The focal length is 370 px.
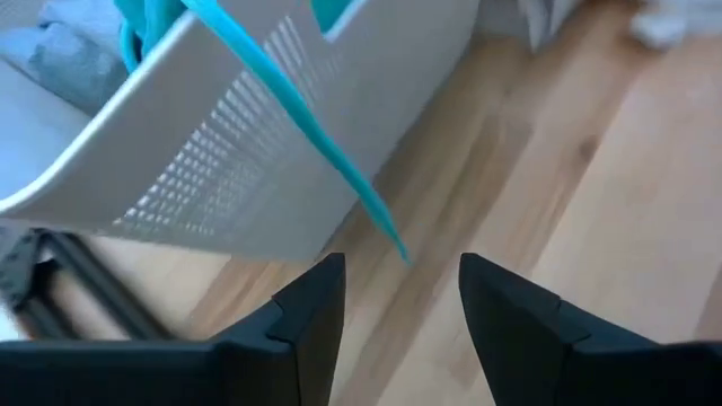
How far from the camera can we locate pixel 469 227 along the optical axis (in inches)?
10.27

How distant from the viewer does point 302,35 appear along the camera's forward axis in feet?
0.418

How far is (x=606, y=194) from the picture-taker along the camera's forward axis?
0.788 feet

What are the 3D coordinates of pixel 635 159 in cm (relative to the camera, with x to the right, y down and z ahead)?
(18.2, -3.1, 24.2)

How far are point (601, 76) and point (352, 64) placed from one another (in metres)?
0.212

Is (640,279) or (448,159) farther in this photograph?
(448,159)

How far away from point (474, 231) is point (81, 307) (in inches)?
14.17

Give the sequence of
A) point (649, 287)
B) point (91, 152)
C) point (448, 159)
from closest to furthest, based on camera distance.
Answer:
1. point (91, 152)
2. point (649, 287)
3. point (448, 159)

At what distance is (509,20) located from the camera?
0.311 metres

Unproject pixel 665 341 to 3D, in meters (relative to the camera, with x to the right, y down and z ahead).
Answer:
(0.170, 0.076, 0.204)

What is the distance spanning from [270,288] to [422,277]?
4.83 inches

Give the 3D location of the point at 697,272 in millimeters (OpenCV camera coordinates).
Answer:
(194, 38, 210)

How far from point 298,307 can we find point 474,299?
1.73 inches

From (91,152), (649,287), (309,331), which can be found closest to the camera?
(309,331)

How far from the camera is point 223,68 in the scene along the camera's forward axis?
0.108 m

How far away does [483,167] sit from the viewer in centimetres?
27.3

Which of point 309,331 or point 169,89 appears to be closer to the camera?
point 309,331

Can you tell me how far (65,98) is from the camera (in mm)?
315

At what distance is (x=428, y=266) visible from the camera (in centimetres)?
26.1

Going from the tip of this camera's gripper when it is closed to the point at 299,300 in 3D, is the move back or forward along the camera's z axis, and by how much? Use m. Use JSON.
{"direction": "back", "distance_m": 0.036}

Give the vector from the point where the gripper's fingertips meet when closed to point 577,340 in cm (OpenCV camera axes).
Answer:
(2.3, 0.2, -5.3)

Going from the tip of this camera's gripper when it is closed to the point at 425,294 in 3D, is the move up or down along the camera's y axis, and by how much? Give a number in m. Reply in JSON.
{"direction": "down", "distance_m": 0.043}

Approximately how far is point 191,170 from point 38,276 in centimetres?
37.2

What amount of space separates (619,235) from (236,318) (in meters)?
0.282

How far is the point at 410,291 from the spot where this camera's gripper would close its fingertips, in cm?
15.6

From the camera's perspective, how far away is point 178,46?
93mm

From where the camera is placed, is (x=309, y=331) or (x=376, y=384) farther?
(x=376, y=384)
